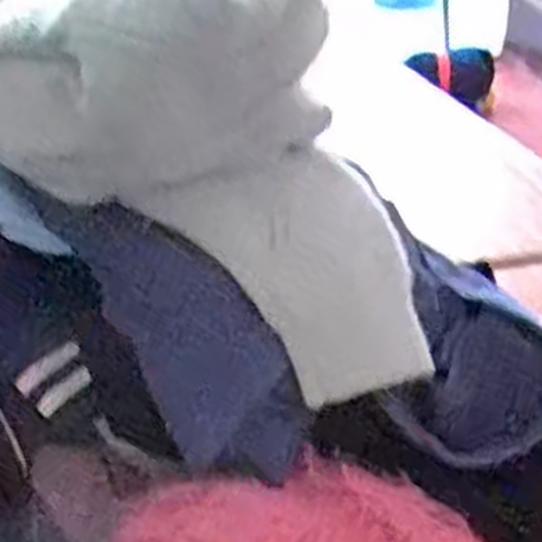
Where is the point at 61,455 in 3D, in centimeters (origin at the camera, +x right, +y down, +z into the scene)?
(-13.5, 11.8, 66.8)

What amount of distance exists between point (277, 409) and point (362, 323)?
7.3 cm

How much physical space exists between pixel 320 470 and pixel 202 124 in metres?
0.210

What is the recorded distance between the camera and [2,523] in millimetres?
606

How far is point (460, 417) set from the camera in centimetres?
61.8

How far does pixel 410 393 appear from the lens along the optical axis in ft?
2.033

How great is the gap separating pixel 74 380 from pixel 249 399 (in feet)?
0.393

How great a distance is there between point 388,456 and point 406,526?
52 mm

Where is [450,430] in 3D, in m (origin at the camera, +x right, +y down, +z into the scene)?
(0.107, 0.095, 0.617)

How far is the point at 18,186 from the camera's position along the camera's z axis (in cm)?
64.6

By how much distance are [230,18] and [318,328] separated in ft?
0.592

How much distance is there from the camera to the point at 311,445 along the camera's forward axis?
0.622m

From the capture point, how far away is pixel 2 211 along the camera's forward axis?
0.649m

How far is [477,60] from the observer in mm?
2845

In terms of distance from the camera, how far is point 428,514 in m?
0.594

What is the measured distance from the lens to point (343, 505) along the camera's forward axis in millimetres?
593

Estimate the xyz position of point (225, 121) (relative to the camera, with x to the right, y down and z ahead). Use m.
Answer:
(-0.025, -0.082, 0.603)
